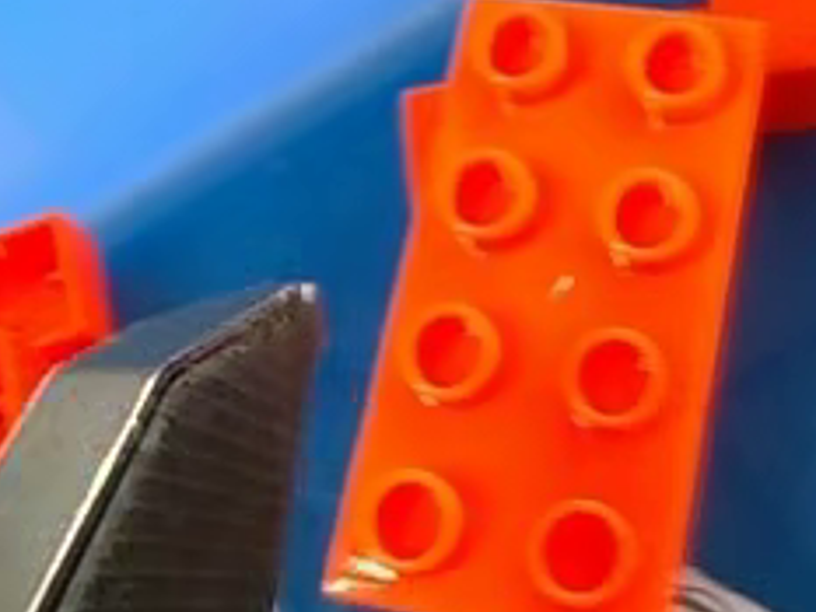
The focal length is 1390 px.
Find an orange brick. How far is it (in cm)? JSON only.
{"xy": [548, 306], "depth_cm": 12.9}
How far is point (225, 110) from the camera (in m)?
0.160
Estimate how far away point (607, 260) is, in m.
0.131
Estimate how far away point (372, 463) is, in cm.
12.5
